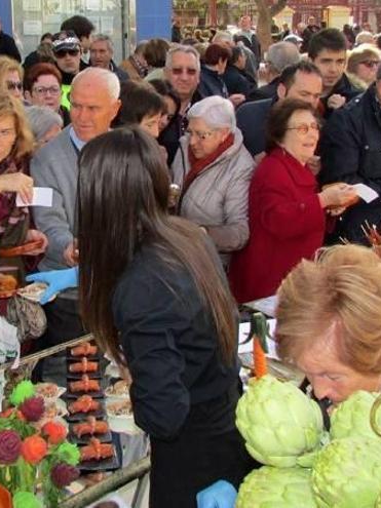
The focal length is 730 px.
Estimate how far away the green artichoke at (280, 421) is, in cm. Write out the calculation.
Opposite edges: (271, 376), (271, 466)
Physical span ≈ 11.8 cm
Apparent span = 466 - 376 = 90 px
Depth = focal length · physical span / apparent span = 730 · 11.8 / 90 = 95.7 cm
